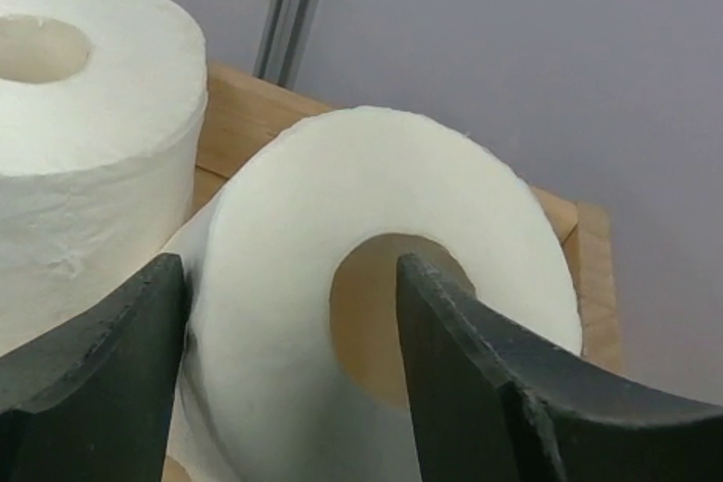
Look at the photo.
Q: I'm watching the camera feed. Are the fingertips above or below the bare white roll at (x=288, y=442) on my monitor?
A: Above.
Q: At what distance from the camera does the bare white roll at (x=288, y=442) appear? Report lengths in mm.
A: Approximately 137 millimeters.
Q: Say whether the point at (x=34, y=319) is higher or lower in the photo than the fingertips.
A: Lower.
